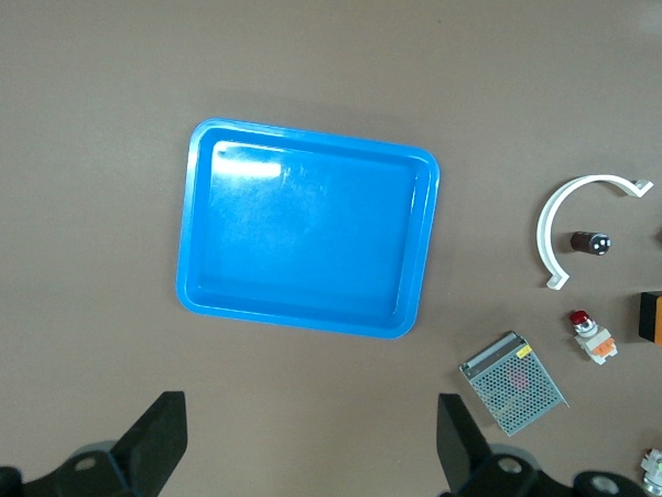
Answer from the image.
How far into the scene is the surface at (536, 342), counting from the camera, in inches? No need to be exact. 25 inches.
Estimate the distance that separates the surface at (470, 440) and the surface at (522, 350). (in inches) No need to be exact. Roughly 21 inches in a straight line.
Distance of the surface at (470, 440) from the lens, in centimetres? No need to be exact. Depth: 12 centimetres.
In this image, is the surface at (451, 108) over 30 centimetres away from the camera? Yes.
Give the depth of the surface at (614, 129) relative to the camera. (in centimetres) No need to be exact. Its depth is about 60 centimetres.
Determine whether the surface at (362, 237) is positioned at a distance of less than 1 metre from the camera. Yes.
